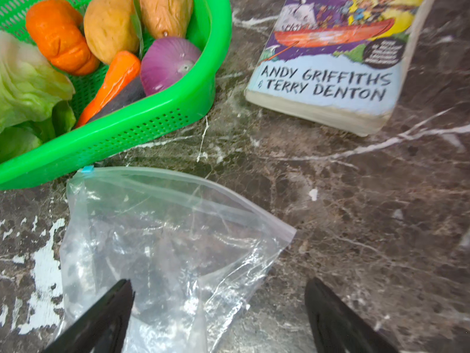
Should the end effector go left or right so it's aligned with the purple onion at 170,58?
Going by the photo, left.

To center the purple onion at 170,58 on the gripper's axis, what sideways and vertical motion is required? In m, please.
It's 0.042 m left and 0.098 m up.

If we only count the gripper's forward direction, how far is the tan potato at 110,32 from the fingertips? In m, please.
Roughly 0.229 m.

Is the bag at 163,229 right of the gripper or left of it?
My answer: left.

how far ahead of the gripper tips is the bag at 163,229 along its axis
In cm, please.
About 11.7 cm along the axis.

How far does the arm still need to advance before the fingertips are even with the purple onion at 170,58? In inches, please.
Still 6.1 in.

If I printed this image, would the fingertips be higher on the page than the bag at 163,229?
No.

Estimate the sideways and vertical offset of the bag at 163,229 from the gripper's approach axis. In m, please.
Aligning the claw with the bag at 163,229 in the end effector's frame takes 0.060 m left and 0.066 m down.

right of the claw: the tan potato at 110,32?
no

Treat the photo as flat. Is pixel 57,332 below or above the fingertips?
In the photo, pixel 57,332 is below the fingertips.

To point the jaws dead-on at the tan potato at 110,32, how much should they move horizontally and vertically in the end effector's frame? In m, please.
Move the gripper 0.127 m left and 0.127 m up.

